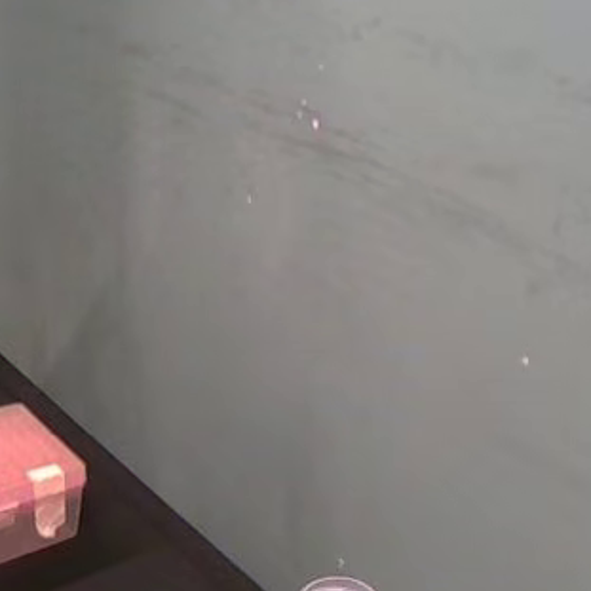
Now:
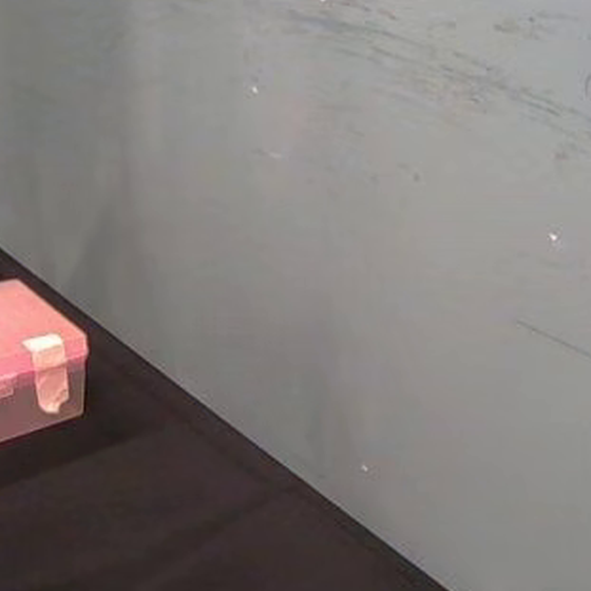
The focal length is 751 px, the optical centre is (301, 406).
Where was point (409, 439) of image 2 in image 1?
[386, 539]
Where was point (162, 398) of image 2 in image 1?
[152, 518]
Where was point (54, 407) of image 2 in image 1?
[50, 531]
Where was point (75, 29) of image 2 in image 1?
[80, 129]
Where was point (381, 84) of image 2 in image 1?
[368, 208]
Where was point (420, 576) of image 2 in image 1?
out of view
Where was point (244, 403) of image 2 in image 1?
[226, 492]
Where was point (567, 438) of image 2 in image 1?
[536, 548]
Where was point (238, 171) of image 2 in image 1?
[230, 274]
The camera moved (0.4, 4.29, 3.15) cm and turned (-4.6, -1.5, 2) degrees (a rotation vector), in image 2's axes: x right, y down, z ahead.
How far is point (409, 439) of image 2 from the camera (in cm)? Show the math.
In image 1: (386, 539)
Lens distortion: small
Corrected for the turn = (386, 539) rotated by (4.6, 1.5, -2) degrees = (408, 475)
Parallax in y = 475 - 439 = 36 px
Pixels from centre = 475 - 406 = 69 px
Depth = (focal length * move down - pixels from centre * move ahead) / parallax = (751 * 4.29 - 69 * 3.15) / 36 = (3221.79 - 217.35) / 36 = 3004.44 / 36 = 83.5 cm
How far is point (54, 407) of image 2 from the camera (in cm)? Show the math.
In image 1: (50, 531)
Lens distortion: small
Corrected for the turn = (50, 531) rotated by (4.6, 1.5, -2) degrees = (78, 477)
Parallax in y = 477 - 407 = 70 px
Pixels from centre = 477 - 406 = 71 px
Depth = (focal length * move down - pixels from centre * move ahead) / parallax = (751 * 4.29 - 71 * 3.15) / 70 = (3221.79 - 223.65) / 70 = 2998.14 / 70 = 42.8 cm
